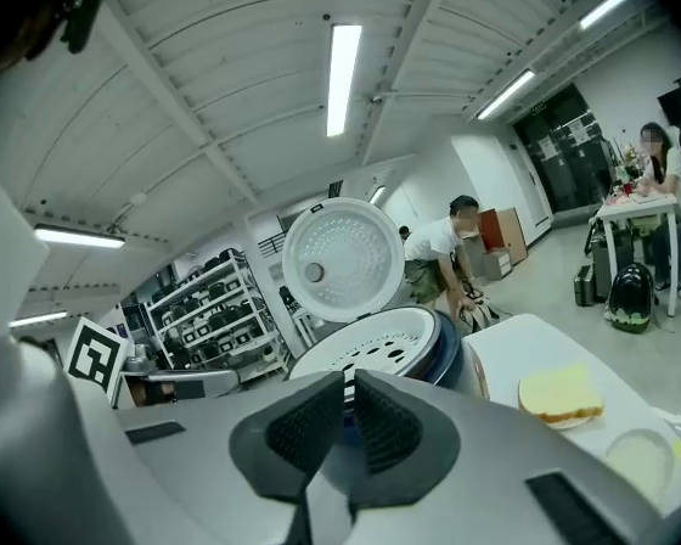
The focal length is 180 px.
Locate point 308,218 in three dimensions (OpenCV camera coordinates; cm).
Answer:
(-7.2, -12.0, 39.9)

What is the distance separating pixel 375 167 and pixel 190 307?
13.703 feet

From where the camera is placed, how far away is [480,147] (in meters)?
2.366

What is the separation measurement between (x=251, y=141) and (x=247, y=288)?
1967 millimetres

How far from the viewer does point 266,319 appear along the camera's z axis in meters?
2.754

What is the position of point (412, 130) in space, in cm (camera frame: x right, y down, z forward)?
(125.3, -254.6, 267.9)

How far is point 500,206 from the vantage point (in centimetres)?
236.1

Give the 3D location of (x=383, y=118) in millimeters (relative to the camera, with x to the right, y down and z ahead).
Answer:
(544, -2051, 1997)

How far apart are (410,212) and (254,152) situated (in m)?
3.534

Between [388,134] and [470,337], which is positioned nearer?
[470,337]

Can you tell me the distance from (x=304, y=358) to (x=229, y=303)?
3082 mm

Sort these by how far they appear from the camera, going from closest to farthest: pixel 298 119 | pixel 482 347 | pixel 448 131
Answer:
pixel 482 347 < pixel 298 119 < pixel 448 131

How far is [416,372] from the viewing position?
15.5 centimetres

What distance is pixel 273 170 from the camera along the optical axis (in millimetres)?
2576

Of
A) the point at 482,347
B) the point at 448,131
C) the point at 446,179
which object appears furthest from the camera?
the point at 446,179

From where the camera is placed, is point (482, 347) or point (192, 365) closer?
point (482, 347)

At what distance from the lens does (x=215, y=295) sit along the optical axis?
262.5cm

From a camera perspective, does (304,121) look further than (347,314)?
Yes

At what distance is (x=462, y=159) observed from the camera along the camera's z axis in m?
2.332

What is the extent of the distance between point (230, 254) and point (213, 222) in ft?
3.259

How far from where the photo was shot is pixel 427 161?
298.5 cm

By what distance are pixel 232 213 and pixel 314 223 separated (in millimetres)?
3245

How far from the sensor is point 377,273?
382mm
